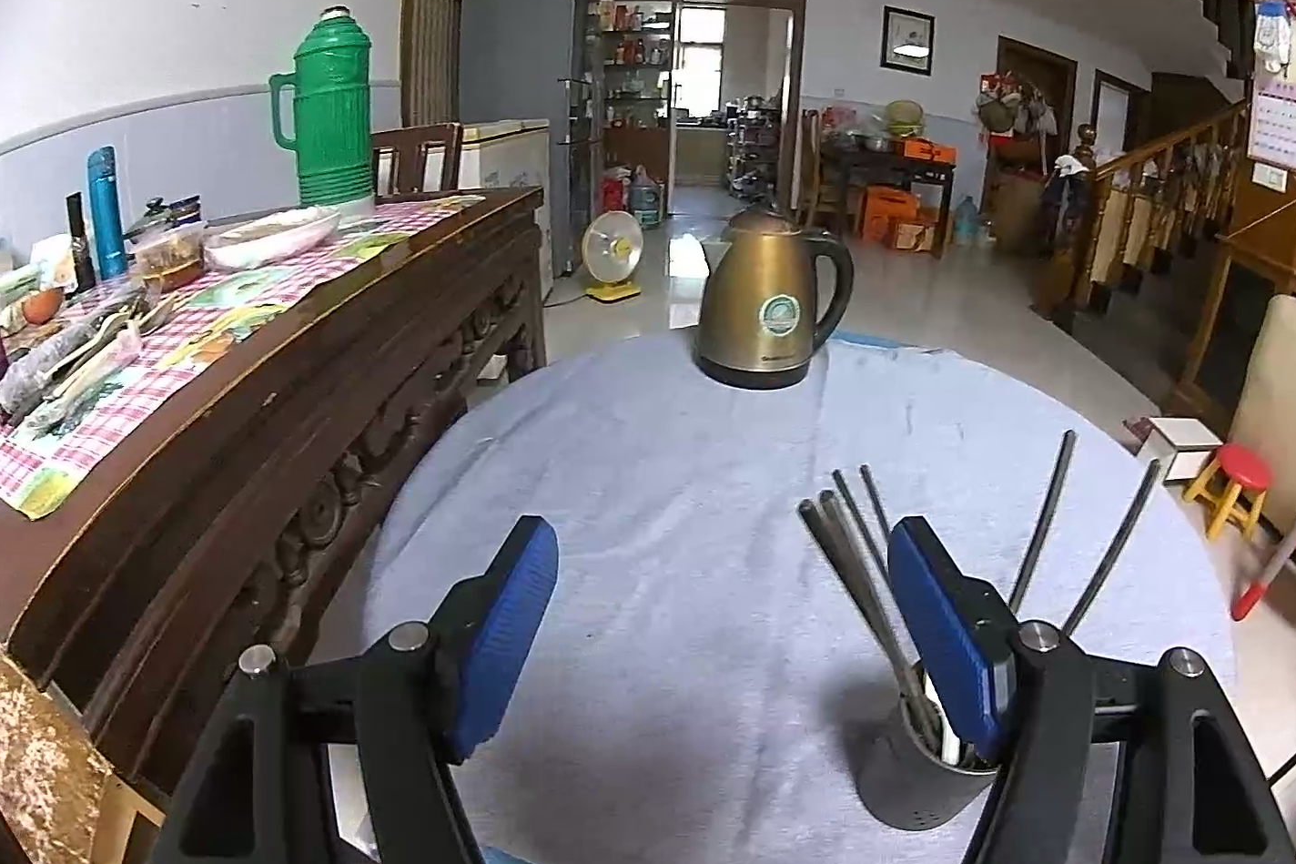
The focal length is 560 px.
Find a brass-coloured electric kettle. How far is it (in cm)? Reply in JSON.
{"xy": [762, 331], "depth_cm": 68.6}
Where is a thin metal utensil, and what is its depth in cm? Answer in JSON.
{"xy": [1151, 475], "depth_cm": 21.1}
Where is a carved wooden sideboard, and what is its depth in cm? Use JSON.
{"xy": [241, 487], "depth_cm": 26.2}
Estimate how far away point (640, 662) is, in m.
0.350
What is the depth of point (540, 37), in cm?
241.1
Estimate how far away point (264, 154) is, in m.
1.150
